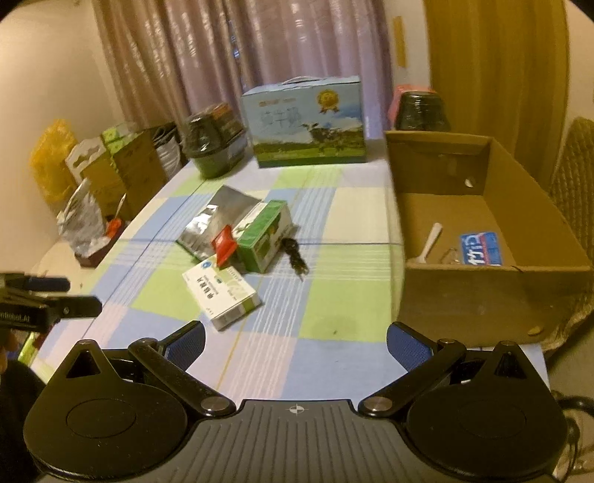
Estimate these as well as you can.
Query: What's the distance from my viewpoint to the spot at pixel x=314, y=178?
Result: 60.0 cm
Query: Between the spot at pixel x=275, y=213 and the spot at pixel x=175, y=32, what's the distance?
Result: 159.4 cm
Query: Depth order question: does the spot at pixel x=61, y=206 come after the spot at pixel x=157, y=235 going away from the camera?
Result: yes
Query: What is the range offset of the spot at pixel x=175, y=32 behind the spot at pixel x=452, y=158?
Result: 70.5 cm
